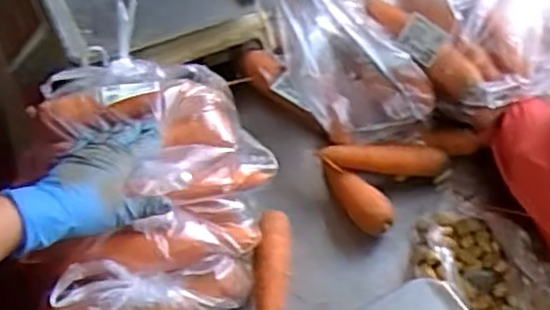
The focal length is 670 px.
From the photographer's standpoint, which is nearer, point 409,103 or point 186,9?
point 409,103

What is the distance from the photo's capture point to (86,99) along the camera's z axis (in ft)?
2.29

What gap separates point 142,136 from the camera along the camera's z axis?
0.66 meters

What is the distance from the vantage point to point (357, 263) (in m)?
0.71

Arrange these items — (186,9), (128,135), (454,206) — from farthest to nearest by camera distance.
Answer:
(186,9) → (454,206) → (128,135)

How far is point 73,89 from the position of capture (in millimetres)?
730

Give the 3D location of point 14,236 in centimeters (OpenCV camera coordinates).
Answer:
(-20.7, 6.5, 52.9)

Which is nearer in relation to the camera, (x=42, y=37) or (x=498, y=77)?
(x=498, y=77)

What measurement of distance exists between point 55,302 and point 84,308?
0.03 meters

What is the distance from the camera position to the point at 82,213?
1.839 feet

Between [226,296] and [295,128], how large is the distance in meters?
0.27

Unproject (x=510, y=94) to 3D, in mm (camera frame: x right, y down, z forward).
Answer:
(251, -64, 718)

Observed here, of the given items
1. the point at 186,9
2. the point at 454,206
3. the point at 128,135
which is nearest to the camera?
the point at 128,135

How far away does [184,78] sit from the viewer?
742 millimetres

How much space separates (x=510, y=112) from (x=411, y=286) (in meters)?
0.26

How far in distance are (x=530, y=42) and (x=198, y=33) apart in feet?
1.25

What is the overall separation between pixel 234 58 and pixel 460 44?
0.970 feet

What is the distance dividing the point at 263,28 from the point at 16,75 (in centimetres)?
33.0

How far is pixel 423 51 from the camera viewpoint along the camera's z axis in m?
0.76

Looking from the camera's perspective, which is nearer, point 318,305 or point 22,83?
point 318,305

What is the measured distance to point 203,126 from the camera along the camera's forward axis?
681 mm

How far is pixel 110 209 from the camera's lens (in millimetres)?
572

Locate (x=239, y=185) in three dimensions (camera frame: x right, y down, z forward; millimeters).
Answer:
(-37, 31, 683)
